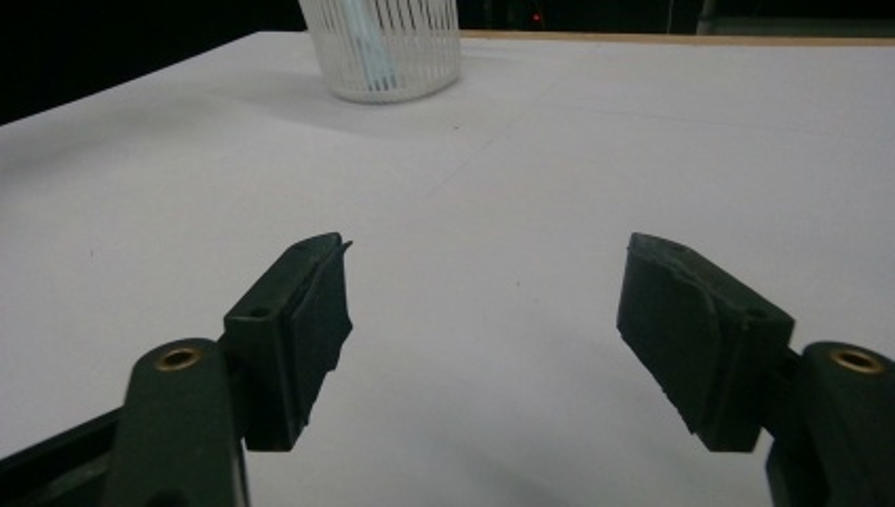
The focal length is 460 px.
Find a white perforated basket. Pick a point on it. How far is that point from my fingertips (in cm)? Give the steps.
Where the fingertips would meet: pixel (483, 280), depth ≈ 11.2 cm
White perforated basket: pixel (387, 41), depth ≈ 33.2 cm
Ahead = object depth - fingertip depth = 33.2 - 11.2 = 22.0 cm
Right of the fingertips ≈ -5.2 cm
Down from the fingertips ≈ -16.0 cm
Distance = sqrt(ahead^2 + right^2 + down^2) = sqrt(22.0^2 + (-5.2)^2 + (-16.0)^2) = 27.7 cm
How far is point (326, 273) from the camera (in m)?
0.086
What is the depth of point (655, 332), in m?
0.089
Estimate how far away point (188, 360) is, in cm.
6.9
